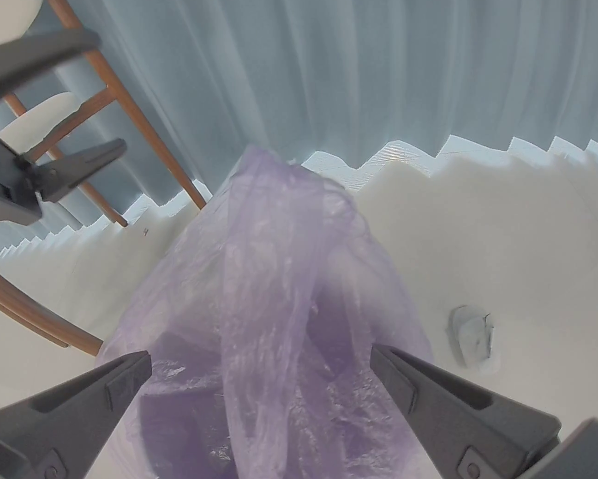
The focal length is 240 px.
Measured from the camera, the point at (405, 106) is 21 inches away.
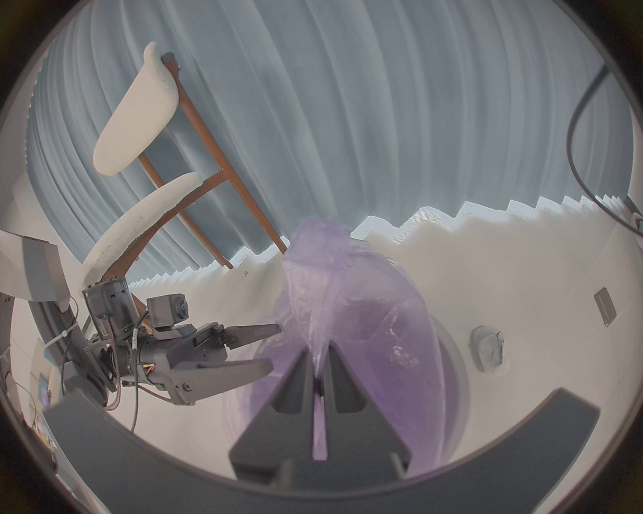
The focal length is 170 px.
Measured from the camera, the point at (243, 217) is 25 inches away.
